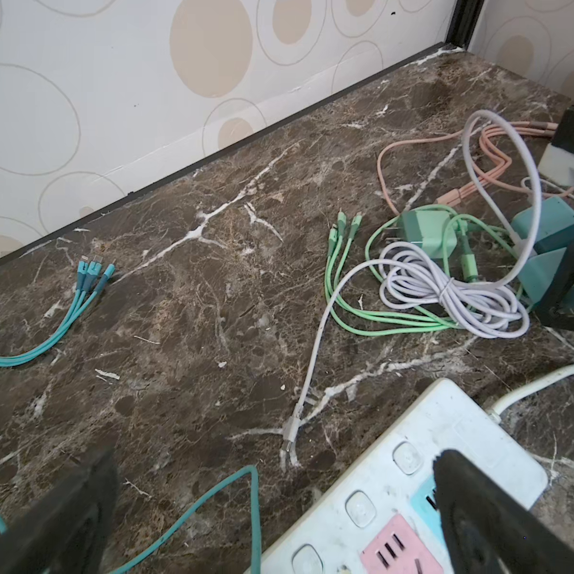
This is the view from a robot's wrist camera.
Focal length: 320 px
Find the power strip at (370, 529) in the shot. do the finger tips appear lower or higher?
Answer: In the shot, the finger tips appear higher than the power strip at (370, 529).
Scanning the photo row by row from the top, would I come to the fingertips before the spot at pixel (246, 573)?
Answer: Yes.
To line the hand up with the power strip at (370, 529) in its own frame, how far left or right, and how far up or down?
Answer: Aligning the claw with the power strip at (370, 529) in gripper coordinates takes 2.3 in right and 4.6 in down.
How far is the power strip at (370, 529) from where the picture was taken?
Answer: The distance from the camera to the power strip at (370, 529) comes out to 7.4 in.
